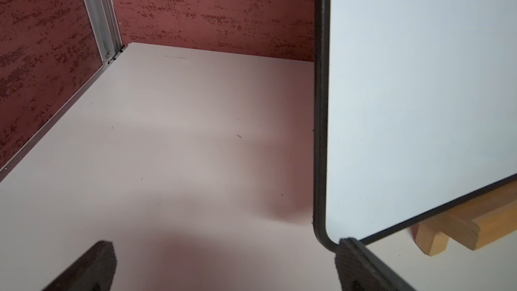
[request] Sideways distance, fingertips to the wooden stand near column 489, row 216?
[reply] It's 18.1 centimetres to the right.
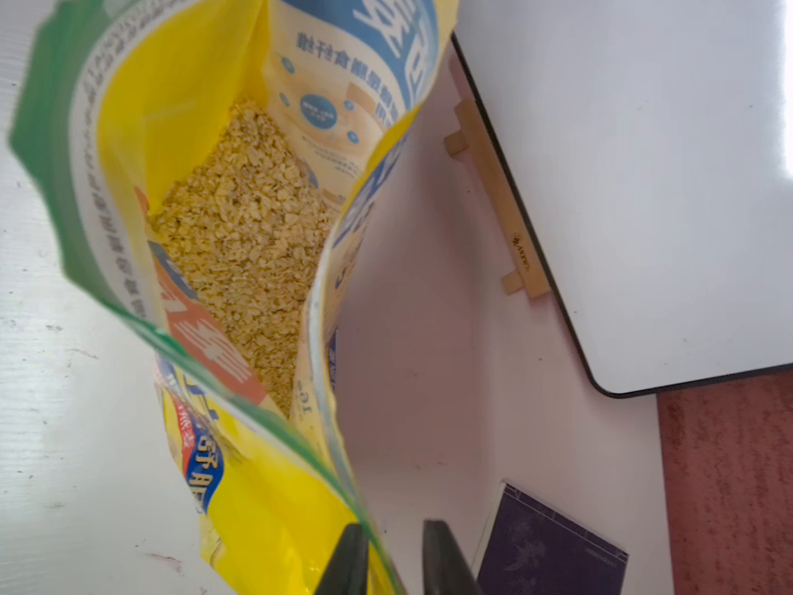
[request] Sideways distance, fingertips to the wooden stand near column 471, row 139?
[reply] It's 7.5 centimetres to the right.
